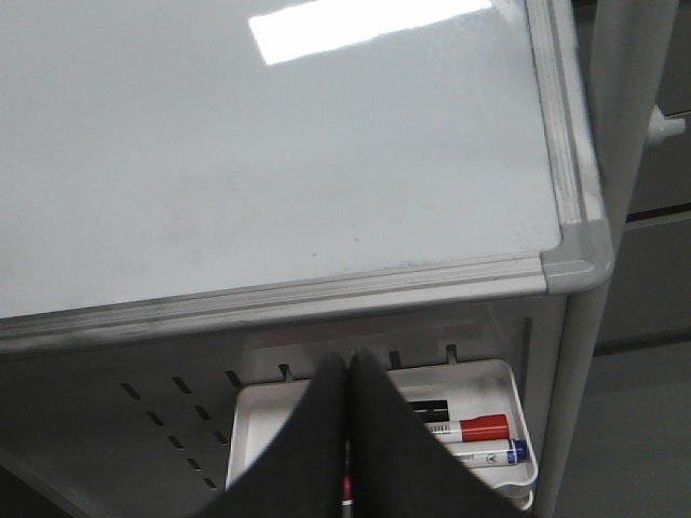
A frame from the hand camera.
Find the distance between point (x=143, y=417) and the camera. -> ~16.8 inches
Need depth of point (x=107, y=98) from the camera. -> ~11.3 inches
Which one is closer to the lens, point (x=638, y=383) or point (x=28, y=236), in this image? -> point (x=28, y=236)
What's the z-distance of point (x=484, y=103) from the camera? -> ~10.5 inches
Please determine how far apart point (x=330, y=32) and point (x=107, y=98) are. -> ~4.9 inches
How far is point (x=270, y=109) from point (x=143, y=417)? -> ~11.1 inches
